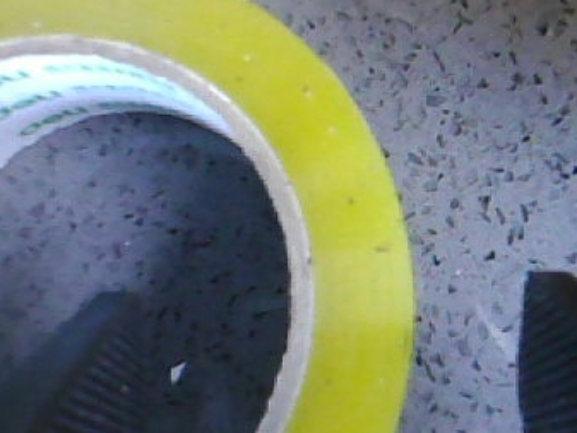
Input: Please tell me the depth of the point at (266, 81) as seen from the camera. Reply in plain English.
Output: The point at (266, 81) appears at a camera distance of 13.1 centimetres.
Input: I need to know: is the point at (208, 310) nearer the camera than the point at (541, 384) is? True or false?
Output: false
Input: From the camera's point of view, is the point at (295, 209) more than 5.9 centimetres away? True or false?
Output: true
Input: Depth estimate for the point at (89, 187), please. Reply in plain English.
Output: Seen from the camera, the point at (89, 187) lies at a depth of 18.8 centimetres.
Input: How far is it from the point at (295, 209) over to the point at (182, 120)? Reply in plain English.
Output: The segment joining the point at (295, 209) and the point at (182, 120) has a length of 6.6 centimetres.
